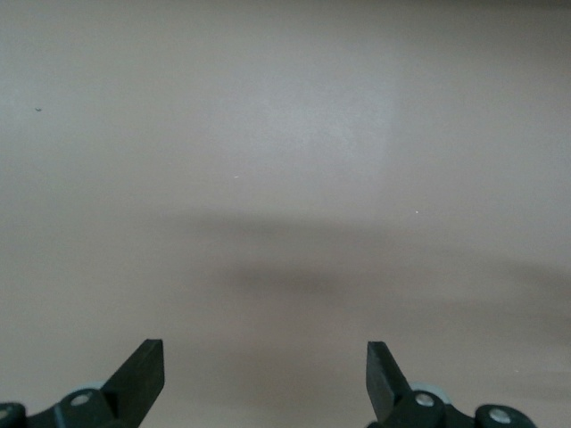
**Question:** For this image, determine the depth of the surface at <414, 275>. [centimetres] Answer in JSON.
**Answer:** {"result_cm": 52.9}

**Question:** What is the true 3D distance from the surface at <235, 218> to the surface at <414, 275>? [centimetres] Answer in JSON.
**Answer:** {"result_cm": 28.7}

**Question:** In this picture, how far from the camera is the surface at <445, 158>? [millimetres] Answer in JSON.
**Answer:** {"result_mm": 499}

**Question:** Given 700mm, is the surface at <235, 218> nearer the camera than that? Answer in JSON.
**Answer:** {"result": true}

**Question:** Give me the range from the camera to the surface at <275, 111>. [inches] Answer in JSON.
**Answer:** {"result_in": 19.5}

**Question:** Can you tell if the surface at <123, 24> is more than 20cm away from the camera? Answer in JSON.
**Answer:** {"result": true}

